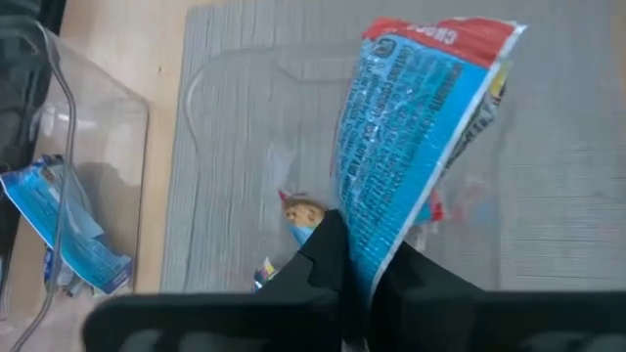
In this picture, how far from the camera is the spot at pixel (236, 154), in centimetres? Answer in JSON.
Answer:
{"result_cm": 28.0}
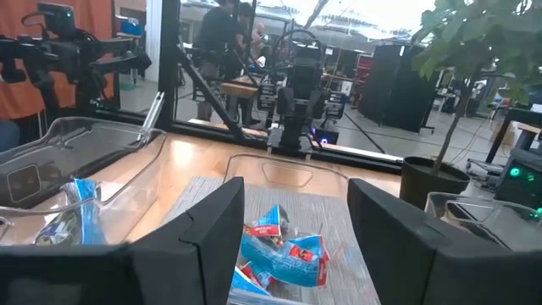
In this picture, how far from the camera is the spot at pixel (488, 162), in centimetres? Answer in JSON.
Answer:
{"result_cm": 375.4}
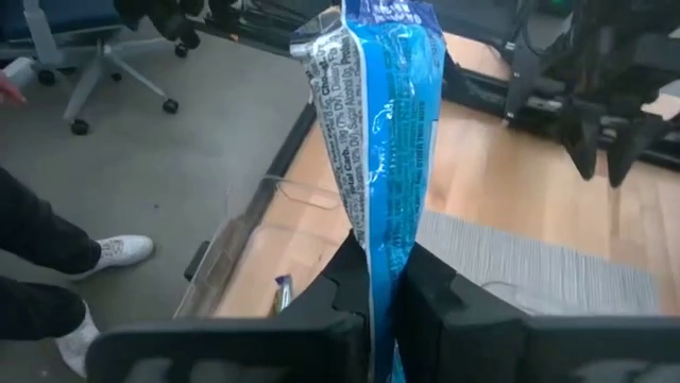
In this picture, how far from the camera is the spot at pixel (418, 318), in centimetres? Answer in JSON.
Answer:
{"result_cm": 7.0}
